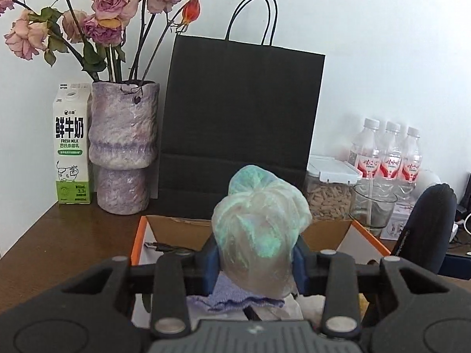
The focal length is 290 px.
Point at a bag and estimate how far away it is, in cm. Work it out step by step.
Position in the image: (240, 104)
Endpoints: (166, 98), (315, 117)
Span in the image = sqrt((315 - 166)^2 + (117 - 98)^2) = 150 px
Actual span ≈ 25.2 cm
Distance = focal length * actual span / span in the image = 290 * 25.2 / 150 = 48.7 cm
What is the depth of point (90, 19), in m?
0.315
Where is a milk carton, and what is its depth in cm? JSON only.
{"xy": [71, 108], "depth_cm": 45.4}
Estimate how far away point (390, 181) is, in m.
0.617
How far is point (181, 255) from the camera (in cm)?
10.0
